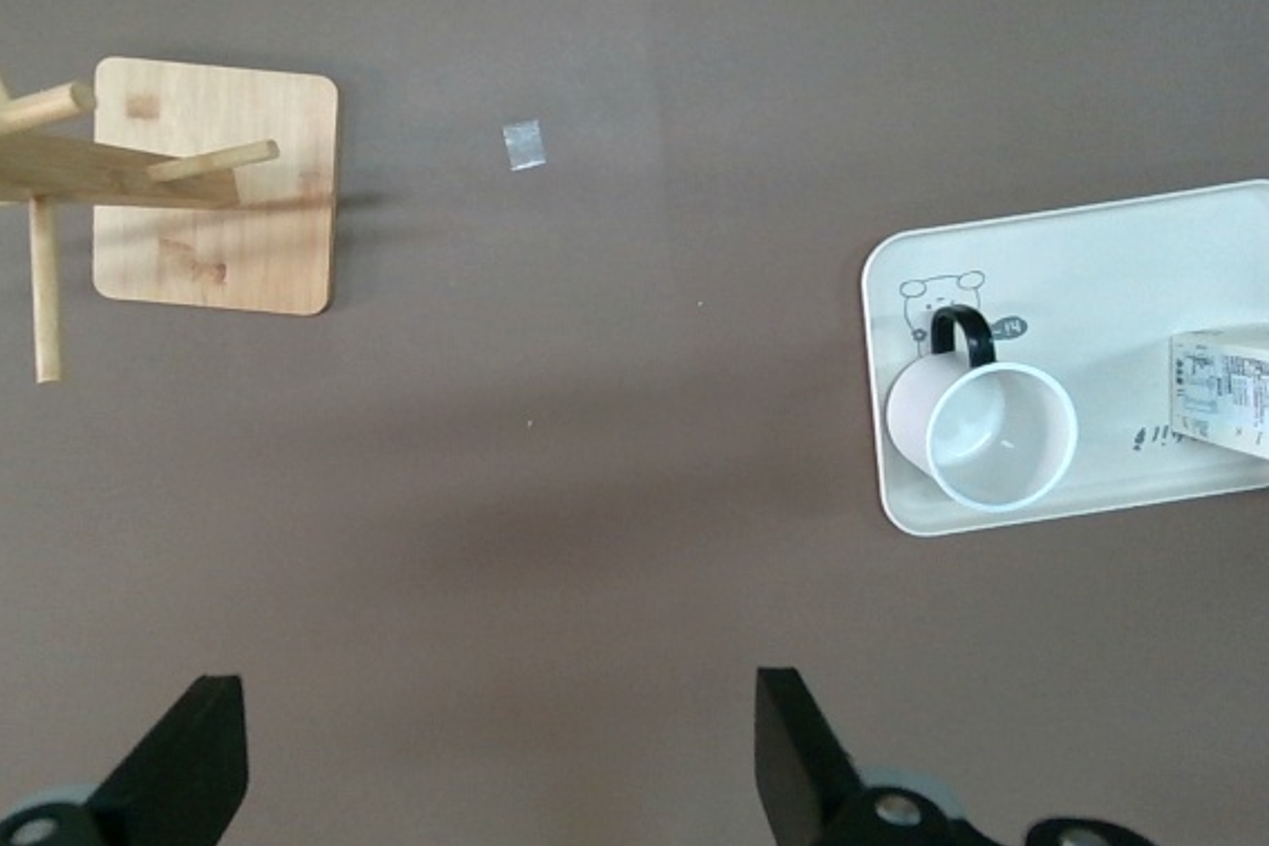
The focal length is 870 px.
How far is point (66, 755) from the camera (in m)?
0.654
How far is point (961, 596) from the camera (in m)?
0.636
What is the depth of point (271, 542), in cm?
62.8
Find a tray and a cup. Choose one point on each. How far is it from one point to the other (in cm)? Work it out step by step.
Tray: pixel (1082, 292), depth ≈ 60.1 cm
Cup: pixel (988, 426), depth ≈ 61.7 cm
Difference in the image plane ≈ 11.1 cm
Depth difference = 61.7 − 60.1 = 1.6 cm
Straight-line distance = √(difference in the image plane² + depth difference²) = √(11.1² + 1.6²) = 11.2 cm
